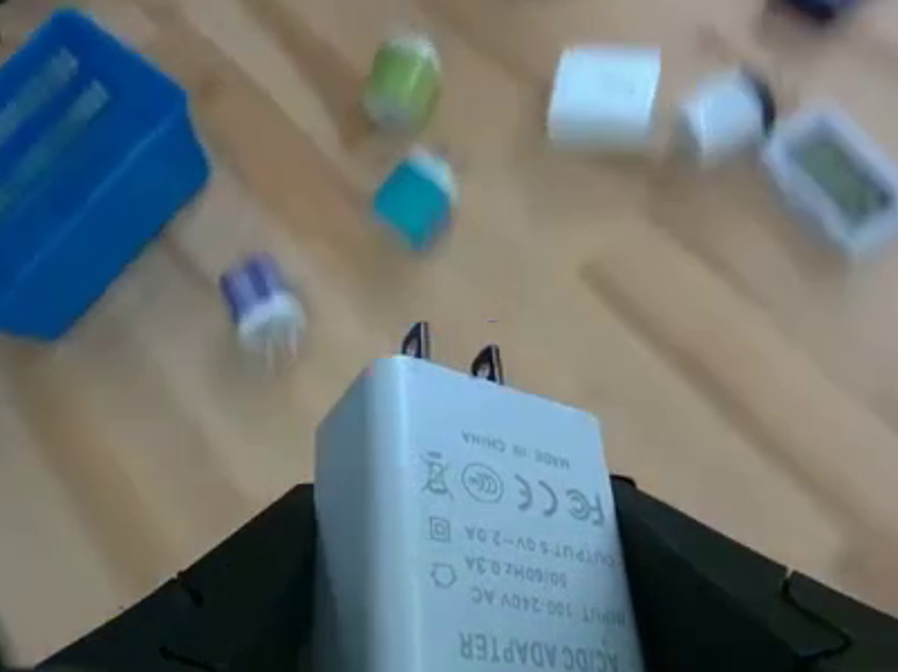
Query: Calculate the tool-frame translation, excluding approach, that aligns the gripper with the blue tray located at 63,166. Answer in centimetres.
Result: To line the gripper up with the blue tray located at 63,166 in its own frame, it should move 20.9 cm to the left and 3.4 cm up.
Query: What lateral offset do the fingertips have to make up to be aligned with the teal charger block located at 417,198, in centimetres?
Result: Just about 0.6 cm to the left.
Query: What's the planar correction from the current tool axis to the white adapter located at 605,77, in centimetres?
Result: Jog 7.8 cm to the right and 7.6 cm up.
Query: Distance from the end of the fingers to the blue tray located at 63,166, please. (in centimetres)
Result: 40.5 cm in a straight line.
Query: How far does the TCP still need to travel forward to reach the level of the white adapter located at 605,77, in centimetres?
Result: About 25.7 cm, forward only.
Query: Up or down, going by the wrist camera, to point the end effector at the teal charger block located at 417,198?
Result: I'd say up.
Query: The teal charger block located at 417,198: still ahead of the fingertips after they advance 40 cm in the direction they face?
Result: no
